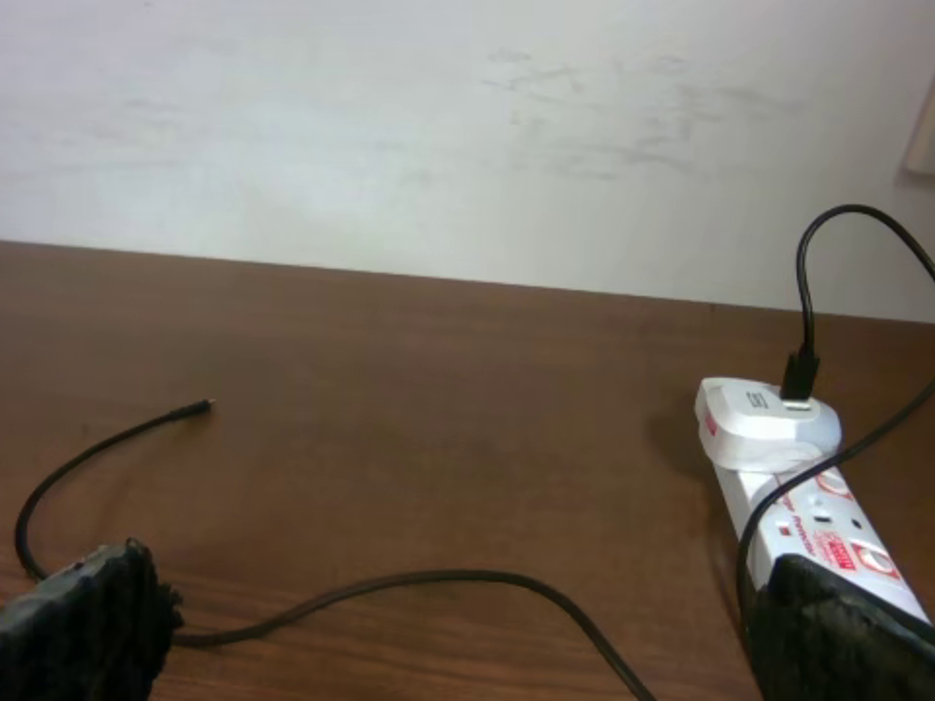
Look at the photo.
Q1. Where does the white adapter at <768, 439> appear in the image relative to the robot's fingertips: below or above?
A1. The white adapter at <768, 439> appears above the robot's fingertips in the image.

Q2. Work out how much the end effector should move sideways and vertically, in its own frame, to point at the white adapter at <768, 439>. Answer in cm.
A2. Move the gripper 16.2 centimetres right and 11.5 centimetres down.

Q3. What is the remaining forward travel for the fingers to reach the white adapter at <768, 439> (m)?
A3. 0.219 metres or so.

